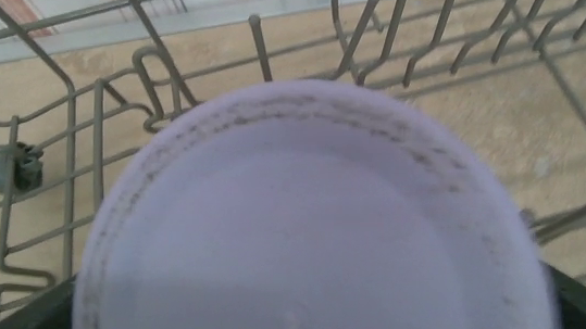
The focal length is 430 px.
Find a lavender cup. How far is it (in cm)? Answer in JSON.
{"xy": [319, 247], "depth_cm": 7.8}
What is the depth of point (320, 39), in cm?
32.3
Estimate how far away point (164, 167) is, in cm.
8.1
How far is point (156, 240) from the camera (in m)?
0.079
